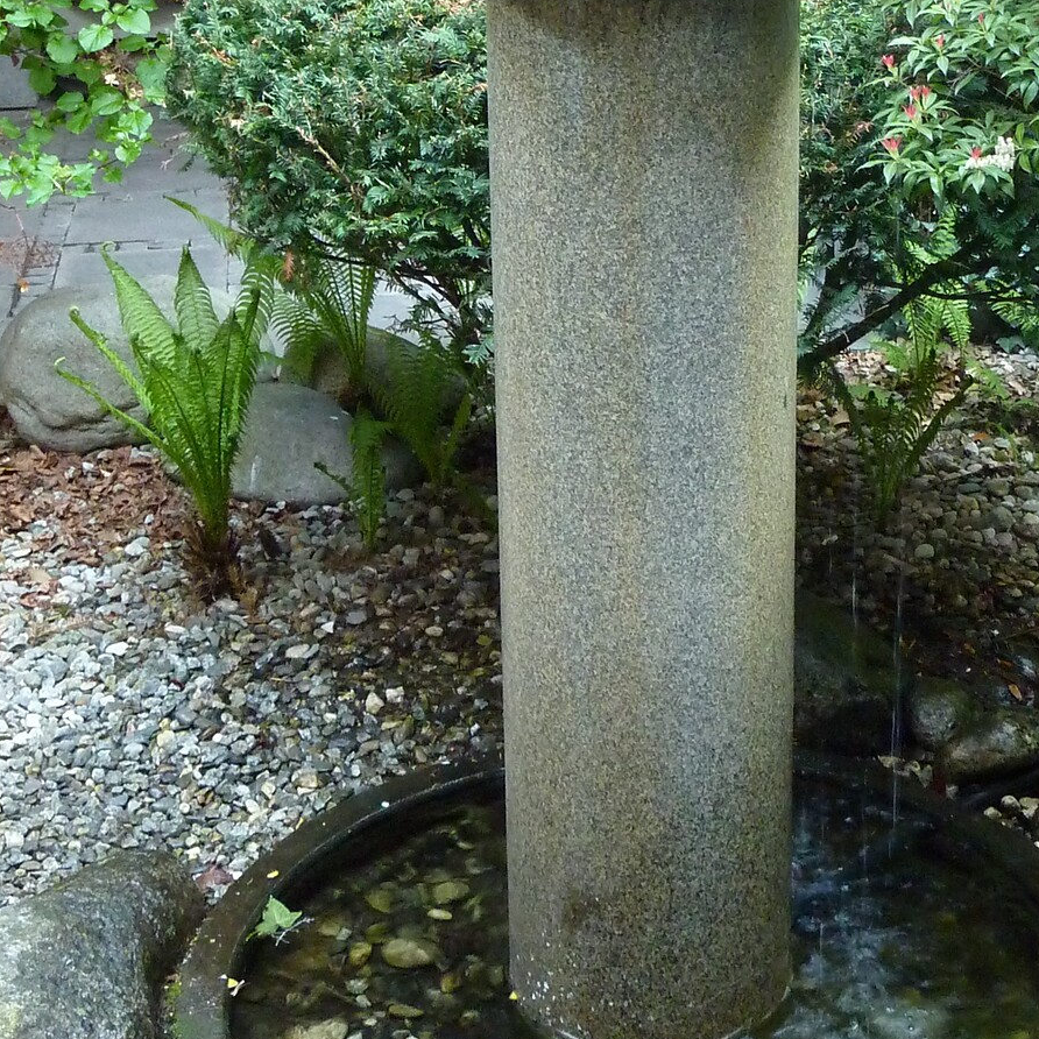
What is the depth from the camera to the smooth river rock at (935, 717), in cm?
293.2
